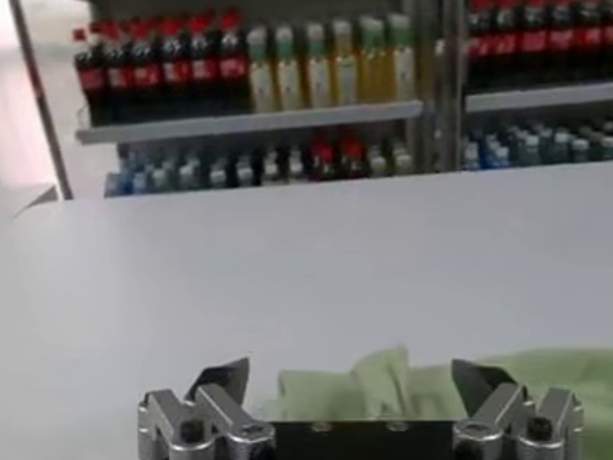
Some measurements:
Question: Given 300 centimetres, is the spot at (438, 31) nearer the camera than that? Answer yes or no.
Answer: Yes

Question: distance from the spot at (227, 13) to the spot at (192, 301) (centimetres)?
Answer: 114 centimetres

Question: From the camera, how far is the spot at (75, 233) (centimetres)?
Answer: 51 centimetres

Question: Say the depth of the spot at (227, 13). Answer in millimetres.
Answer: 1343 millimetres

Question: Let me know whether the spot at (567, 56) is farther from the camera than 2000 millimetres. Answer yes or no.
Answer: No

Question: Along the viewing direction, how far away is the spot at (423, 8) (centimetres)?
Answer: 124 centimetres

